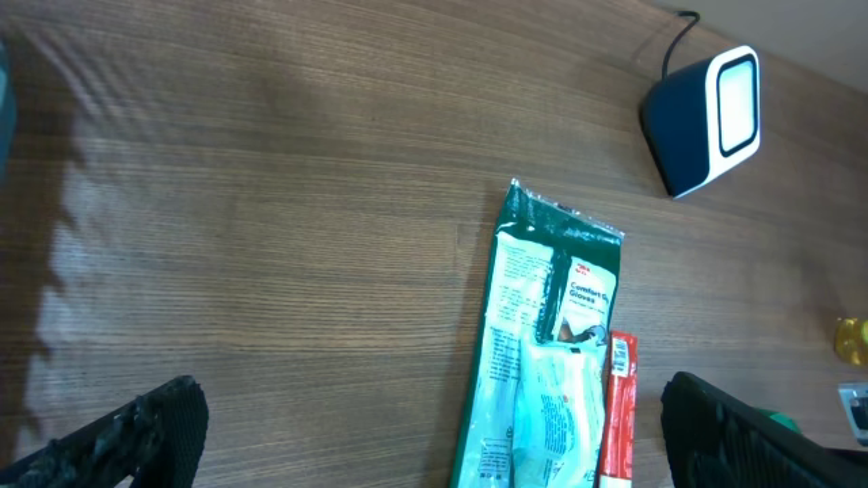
Taken left-right from the claw, the green packet at <556, 248> is located 0.102 meters to the right.
Only counting the approach direction, the green packet at <556, 248> is forward of the fingertip plane by 0.262 meters.
